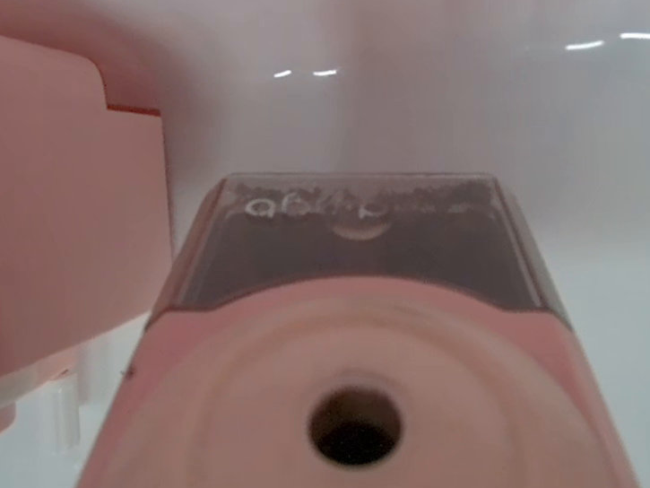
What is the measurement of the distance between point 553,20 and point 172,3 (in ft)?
0.292

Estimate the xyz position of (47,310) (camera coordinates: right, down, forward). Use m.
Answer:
(-0.056, 0.012, 0.129)

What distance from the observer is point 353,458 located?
2.74 inches

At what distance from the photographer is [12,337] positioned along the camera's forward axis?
120 mm

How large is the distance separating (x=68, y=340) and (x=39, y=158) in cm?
3.6

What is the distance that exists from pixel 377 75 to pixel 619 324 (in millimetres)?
83

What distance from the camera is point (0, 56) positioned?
11.9cm

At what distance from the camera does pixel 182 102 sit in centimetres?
16.7

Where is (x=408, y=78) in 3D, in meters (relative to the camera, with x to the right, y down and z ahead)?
(0.021, -0.040, 0.149)

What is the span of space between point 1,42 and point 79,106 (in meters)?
0.021

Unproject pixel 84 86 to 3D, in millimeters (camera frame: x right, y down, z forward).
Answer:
(-55, -35, 140)

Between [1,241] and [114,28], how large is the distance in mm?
54

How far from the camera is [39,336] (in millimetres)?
126

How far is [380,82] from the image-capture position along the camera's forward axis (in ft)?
0.497

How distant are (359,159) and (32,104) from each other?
0.075 meters

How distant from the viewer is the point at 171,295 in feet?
0.256

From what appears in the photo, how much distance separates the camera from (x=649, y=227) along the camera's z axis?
14.1cm

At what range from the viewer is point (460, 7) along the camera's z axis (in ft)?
0.446
